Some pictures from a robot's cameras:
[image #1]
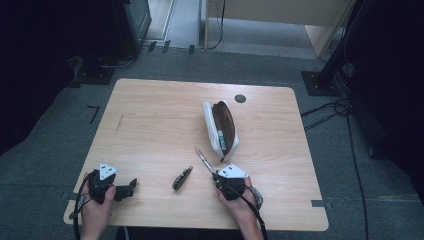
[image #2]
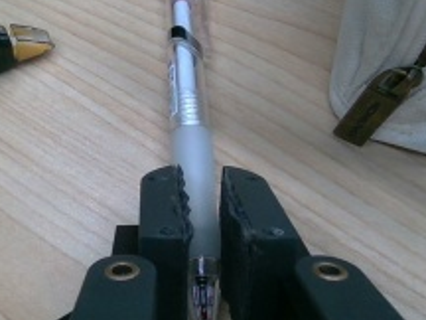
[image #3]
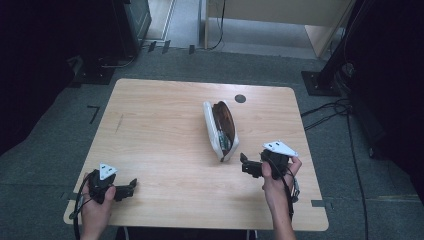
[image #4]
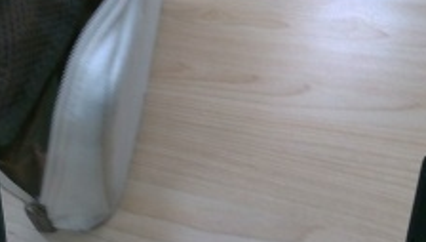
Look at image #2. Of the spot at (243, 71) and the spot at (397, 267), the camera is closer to the spot at (397, 267).
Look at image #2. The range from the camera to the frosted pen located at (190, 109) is 11.5 cm.
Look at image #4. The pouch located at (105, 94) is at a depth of 14.5 cm.
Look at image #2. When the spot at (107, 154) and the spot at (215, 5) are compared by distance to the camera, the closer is the spot at (107, 154).
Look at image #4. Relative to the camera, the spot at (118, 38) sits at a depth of 15.2 cm.
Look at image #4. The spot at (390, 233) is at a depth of 21.2 cm.
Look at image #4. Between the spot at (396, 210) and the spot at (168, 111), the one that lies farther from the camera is the spot at (168, 111).
